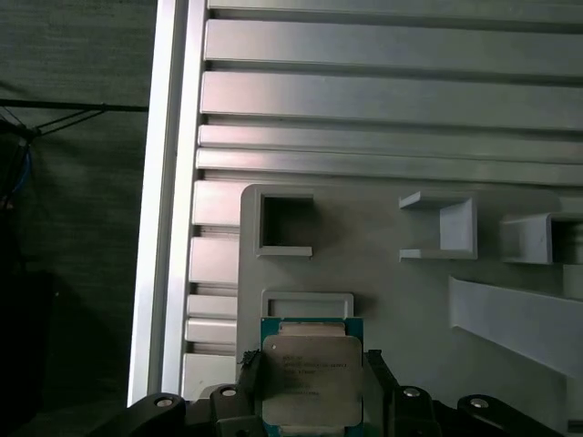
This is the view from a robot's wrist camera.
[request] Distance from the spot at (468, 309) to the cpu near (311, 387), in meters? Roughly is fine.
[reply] About 0.12 meters
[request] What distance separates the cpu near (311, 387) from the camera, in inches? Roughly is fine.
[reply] About 6 inches
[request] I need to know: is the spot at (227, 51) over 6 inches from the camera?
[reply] Yes
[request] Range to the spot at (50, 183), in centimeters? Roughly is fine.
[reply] About 111 centimeters
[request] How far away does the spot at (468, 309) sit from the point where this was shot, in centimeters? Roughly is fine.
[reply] About 22 centimeters
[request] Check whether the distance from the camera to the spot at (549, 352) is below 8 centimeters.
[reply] No
